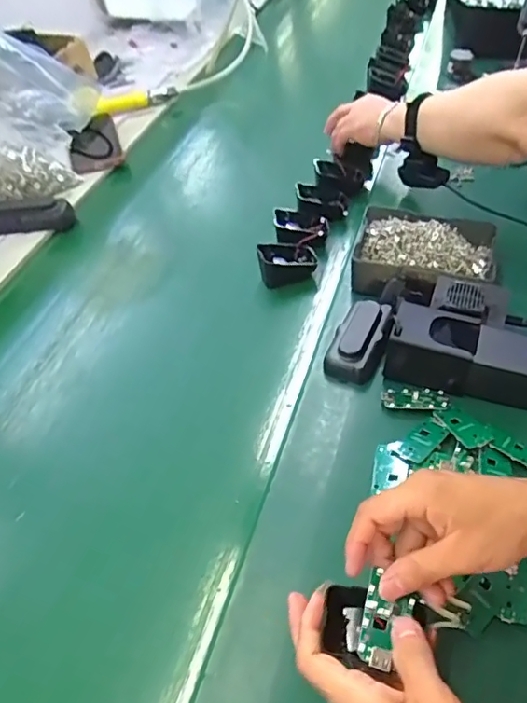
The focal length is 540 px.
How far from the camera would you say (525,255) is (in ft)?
2.05

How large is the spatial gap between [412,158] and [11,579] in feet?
2.36

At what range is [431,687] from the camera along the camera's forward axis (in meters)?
0.26

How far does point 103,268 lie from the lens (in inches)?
34.03

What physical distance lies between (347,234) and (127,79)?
2.169 feet

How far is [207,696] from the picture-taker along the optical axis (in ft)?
1.13

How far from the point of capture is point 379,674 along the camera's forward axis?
0.913 ft

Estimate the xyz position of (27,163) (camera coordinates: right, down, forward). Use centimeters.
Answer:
(-30.8, -24.3, 87.1)

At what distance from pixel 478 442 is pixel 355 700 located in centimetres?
26.6

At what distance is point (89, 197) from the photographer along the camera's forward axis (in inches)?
34.43

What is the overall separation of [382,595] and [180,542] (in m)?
0.44

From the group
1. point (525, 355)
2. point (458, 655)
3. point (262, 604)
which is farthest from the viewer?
point (525, 355)

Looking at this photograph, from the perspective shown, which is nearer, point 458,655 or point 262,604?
point 458,655

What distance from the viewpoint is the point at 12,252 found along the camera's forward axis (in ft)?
2.61

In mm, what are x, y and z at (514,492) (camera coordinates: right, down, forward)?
(157, 89, 301)

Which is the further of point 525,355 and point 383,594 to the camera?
point 525,355

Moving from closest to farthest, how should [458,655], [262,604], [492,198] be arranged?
[458,655], [262,604], [492,198]

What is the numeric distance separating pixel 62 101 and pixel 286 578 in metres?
0.69

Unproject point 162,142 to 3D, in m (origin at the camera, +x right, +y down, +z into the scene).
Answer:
(-0.157, -0.351, 1.071)

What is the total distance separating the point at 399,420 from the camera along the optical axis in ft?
1.64

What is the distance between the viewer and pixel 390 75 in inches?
41.52

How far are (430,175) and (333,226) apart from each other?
141 millimetres

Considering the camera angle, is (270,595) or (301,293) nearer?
(270,595)
